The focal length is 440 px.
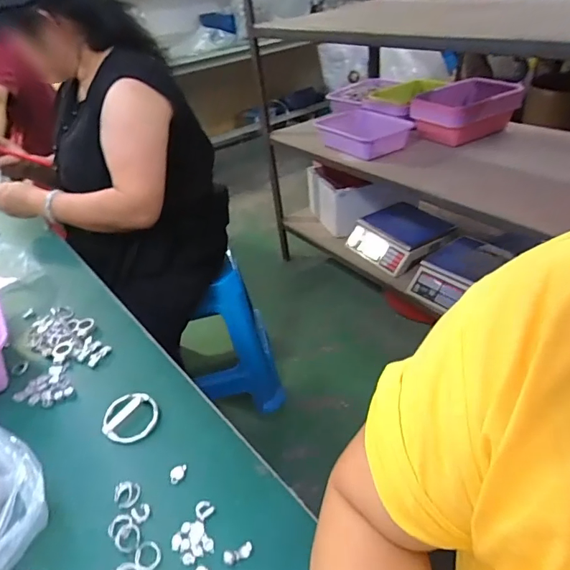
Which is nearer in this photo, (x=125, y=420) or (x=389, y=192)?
(x=125, y=420)

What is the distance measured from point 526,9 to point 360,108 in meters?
0.498

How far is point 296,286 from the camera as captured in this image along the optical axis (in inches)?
67.27

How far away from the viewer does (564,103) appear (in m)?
1.499

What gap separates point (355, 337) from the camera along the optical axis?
4.999 ft

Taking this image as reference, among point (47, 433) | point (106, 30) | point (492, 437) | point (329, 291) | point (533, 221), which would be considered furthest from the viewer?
point (329, 291)

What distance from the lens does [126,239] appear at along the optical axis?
0.975m

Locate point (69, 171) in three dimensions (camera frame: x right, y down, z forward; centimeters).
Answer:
(-46.3, -24.3, 94.9)

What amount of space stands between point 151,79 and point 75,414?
28.87 inches

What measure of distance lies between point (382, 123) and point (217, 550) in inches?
47.13

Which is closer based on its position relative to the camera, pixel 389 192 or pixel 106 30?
pixel 106 30

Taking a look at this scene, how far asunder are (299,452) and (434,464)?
1.072 metres

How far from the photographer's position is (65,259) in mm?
816

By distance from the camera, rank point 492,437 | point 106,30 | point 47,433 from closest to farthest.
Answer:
point 492,437
point 47,433
point 106,30

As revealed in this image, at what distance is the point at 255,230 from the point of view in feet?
7.246

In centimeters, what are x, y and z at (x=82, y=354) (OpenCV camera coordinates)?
(-27.1, 9.3, 59.3)

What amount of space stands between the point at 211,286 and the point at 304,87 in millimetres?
1980

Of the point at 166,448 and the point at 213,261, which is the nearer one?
the point at 166,448

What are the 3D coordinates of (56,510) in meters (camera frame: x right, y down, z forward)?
(-0.219, 0.216, 0.423)

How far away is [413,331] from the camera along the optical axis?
1491 millimetres

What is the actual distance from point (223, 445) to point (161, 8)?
100.72 inches

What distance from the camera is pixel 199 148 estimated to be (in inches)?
42.37

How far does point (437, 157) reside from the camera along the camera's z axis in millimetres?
1222
